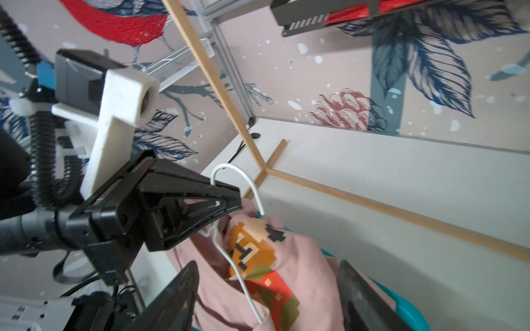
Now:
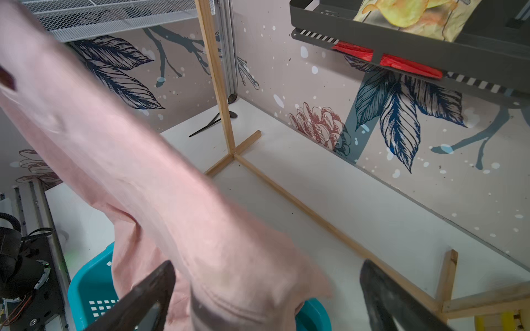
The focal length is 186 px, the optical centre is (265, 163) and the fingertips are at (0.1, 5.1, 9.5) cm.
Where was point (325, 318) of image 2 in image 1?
[418, 317]
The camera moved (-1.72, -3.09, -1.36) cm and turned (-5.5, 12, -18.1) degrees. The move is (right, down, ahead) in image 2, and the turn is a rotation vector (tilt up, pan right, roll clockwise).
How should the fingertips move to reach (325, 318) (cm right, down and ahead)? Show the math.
In image 1: (418, 317)
Lens distortion: small, but non-square pixels can throw off triangulation
Depth ≈ 27.4 cm
Right of the camera ≈ 8.7 cm
Down from the camera ≈ 21.4 cm
From the fingertips = (right, down, depth) - fingertips = (8.7, 21.4, 27.4) - (0.1, 5.1, 9.5) = (8.6, 16.3, 17.9) cm
Between the fingers? no
